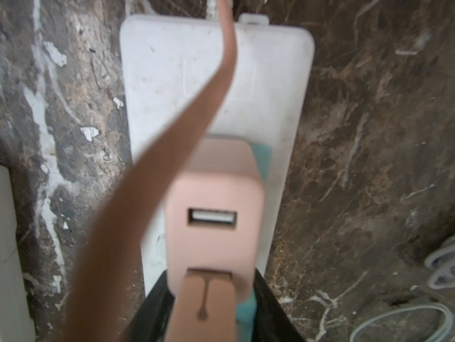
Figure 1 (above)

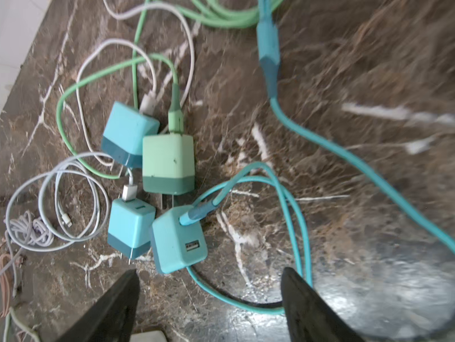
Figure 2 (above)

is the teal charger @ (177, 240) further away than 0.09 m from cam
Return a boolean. true
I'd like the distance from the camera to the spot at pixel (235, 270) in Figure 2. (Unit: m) 0.162 m
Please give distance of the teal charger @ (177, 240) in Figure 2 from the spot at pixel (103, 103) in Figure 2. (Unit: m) 0.177 m
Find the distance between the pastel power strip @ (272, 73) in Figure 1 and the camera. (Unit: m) 0.080 m
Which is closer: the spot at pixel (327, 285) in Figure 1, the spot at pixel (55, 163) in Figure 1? the spot at pixel (55, 163) in Figure 1
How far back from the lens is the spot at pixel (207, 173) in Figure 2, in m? 0.164 m
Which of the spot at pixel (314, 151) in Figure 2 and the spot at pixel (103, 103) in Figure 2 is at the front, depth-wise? the spot at pixel (314, 151) in Figure 2
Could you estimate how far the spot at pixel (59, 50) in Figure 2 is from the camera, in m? 0.230 m
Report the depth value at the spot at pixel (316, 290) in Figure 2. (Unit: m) 0.139 m
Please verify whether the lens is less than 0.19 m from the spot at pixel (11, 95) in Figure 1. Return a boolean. true
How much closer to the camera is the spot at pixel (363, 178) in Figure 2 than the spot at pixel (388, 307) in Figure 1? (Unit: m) 0.082 m
